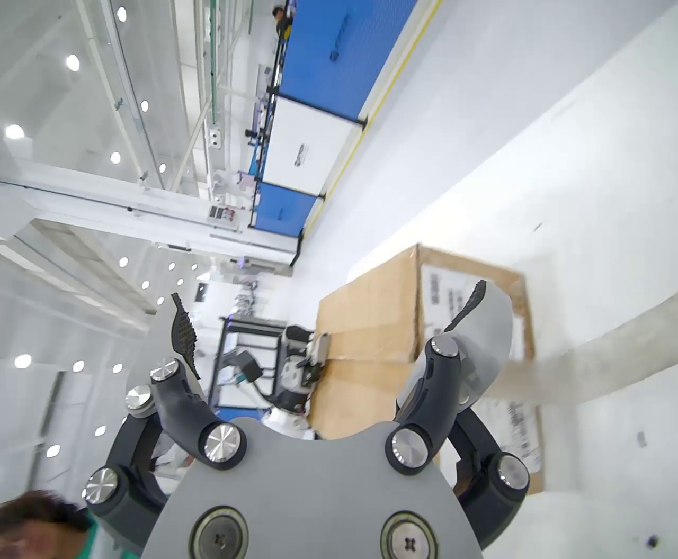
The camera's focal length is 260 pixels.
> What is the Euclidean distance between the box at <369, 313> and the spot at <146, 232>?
517.6 centimetres.
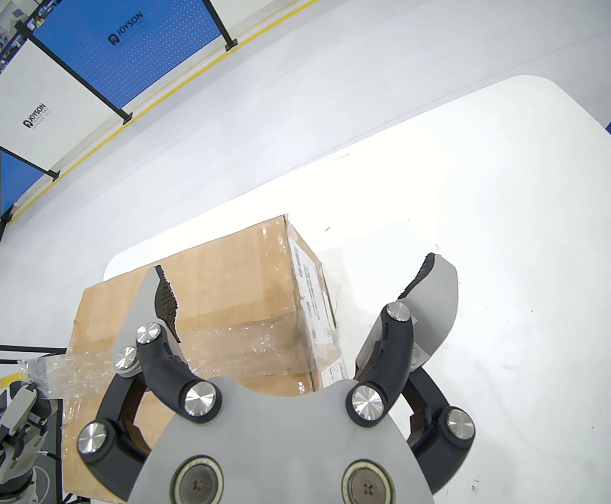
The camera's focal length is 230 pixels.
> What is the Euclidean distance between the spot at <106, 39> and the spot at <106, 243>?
187.2 centimetres.
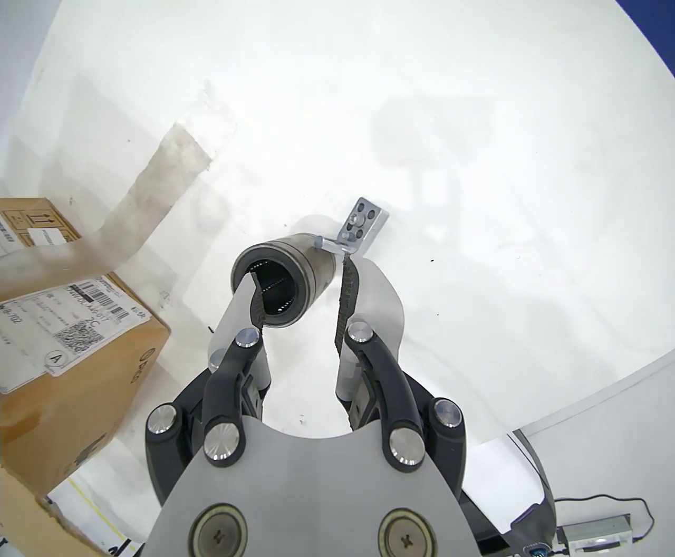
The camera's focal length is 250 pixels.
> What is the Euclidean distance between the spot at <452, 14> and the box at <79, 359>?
36.7 centimetres.
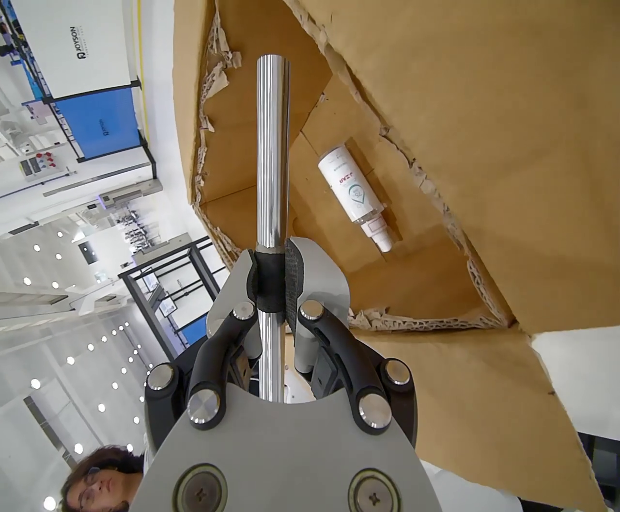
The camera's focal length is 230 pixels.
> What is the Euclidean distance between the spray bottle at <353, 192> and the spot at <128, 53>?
372.2 centimetres.
